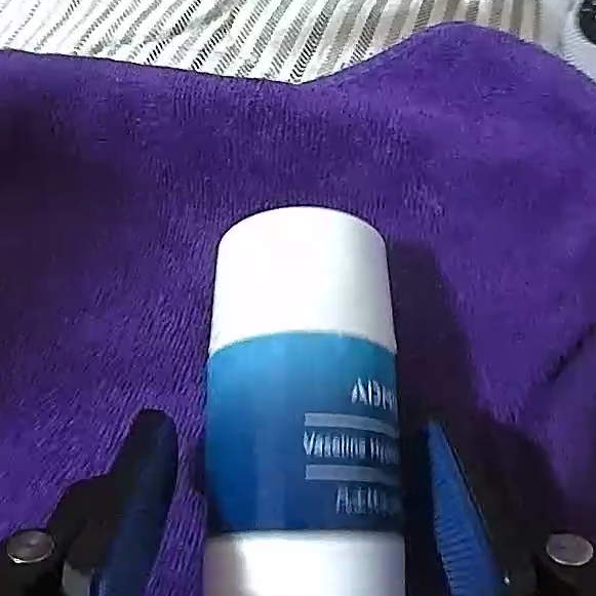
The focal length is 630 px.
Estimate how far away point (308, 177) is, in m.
0.140
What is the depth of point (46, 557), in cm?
7.2
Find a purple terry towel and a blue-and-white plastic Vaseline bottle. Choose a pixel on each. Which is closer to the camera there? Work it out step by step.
Purple terry towel: at (10, 237), depth ≈ 15.8 cm
Blue-and-white plastic Vaseline bottle: at (301, 449), depth ≈ 9.8 cm
Compare the depths: 9.8 < 15.8
Answer: blue-and-white plastic Vaseline bottle
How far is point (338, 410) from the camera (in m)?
0.102
